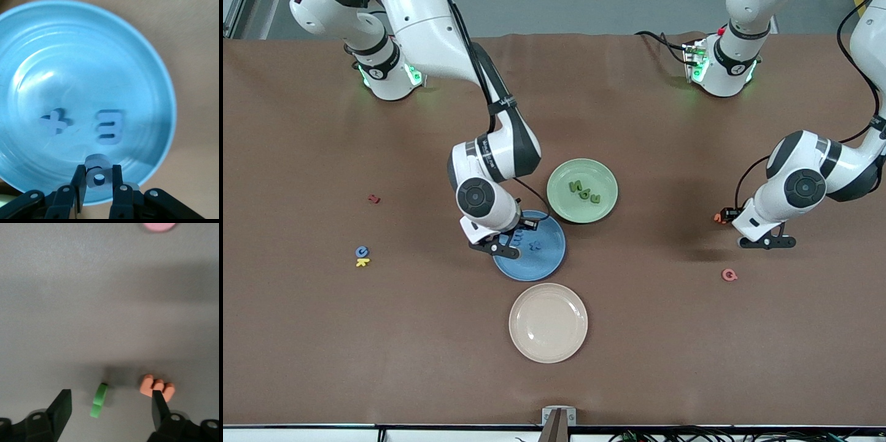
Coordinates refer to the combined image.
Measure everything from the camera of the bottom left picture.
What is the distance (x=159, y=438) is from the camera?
8.4 cm

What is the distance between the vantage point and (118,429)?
0.220 meters

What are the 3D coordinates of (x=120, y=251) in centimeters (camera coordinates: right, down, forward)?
(0.9, -6.7, 15.5)

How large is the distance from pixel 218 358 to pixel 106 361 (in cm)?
10.9

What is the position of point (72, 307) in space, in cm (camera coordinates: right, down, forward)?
(-3.5, -2.4, 18.0)

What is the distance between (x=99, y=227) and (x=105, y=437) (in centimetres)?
22.8

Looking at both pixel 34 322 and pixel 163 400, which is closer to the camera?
pixel 163 400

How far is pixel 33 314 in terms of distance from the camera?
0.190 m

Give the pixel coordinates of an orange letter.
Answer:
[156,388]

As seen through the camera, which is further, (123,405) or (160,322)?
(123,405)

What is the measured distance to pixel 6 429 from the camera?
105 millimetres

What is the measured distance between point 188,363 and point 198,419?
7.1cm

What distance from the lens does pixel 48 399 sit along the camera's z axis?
22.4 centimetres

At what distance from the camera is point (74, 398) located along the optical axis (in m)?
0.216

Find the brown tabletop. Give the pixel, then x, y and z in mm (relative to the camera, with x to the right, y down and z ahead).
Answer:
(112,312), at (3, -18, 174)

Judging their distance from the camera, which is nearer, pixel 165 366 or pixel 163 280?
pixel 163 280

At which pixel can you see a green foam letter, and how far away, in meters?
(98, 399), 0.186 meters

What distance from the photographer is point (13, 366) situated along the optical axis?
21.7 centimetres

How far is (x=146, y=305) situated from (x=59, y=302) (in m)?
0.082

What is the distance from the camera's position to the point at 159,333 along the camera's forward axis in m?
0.171
